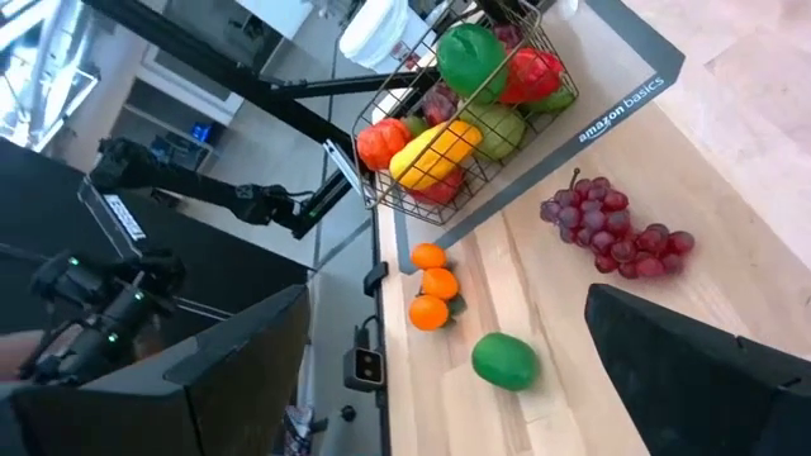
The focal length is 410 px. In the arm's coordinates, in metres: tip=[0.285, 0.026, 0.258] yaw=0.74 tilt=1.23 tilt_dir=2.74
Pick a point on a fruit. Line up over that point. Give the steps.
Fruit: at (504, 361)
Where the gripper would land: (760, 441)
Error right in the picture ≈ -0.144 m
Error up in the picture ≈ 0.079 m
Picture right, in the arm's axes = (cos(yaw), sin(yaw)) = (cos(0.74), sin(0.74)) = (0.738, 0.674)
Picture up, in the arm's axes = (-sin(yaw), cos(yaw)) = (-0.674, 0.738)
Move = error right · picture right + error up · picture up = -0.144 · (0.738, 0.674) + 0.079 · (-0.674, 0.738) = (-0.160, -0.039) m
Goal = tip + move = (0.285, 0.026) + (-0.160, -0.039) = (0.125, -0.013) m
Length of the move = √((-0.160)² + (-0.039)²) = 0.165 m
Lined up already (within 0.02 m)? 0.165 ≥ 0.02, so no
